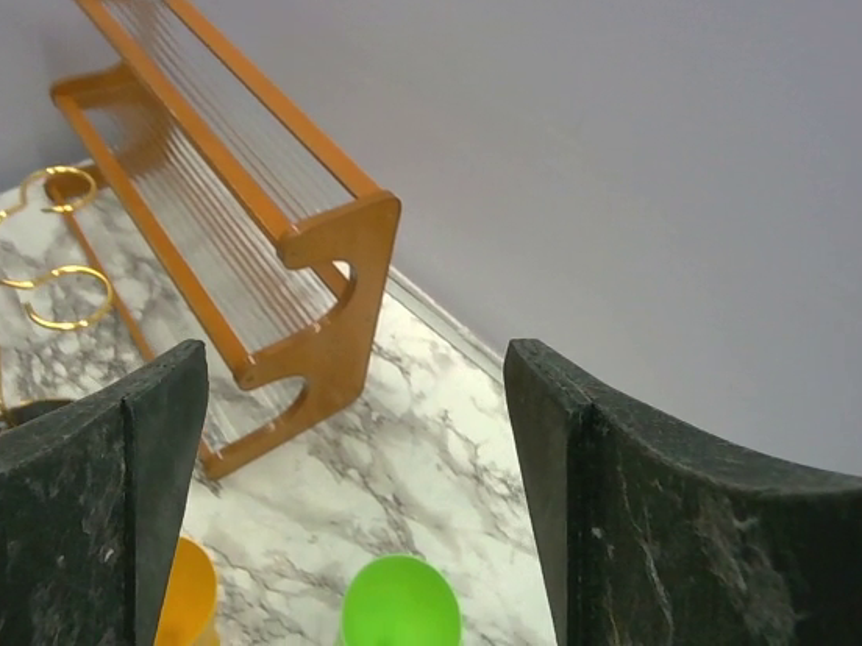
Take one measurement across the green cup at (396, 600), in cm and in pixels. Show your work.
Actual size ≈ 7.9 cm
Opposite edges: (344, 600), (456, 600)
Size in pixels = 456 - 344 = 112 px
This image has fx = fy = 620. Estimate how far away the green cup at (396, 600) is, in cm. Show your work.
Depth = focal length * actual size / size in pixels = 620 * 7.9 / 112 = 43.7 cm
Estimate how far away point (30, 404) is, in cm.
62.2
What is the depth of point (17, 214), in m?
0.822
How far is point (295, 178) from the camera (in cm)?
52.1
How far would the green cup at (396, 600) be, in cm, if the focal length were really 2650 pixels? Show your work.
Depth = focal length * actual size / size in pixels = 2650 * 7.9 / 112 = 186.9 cm
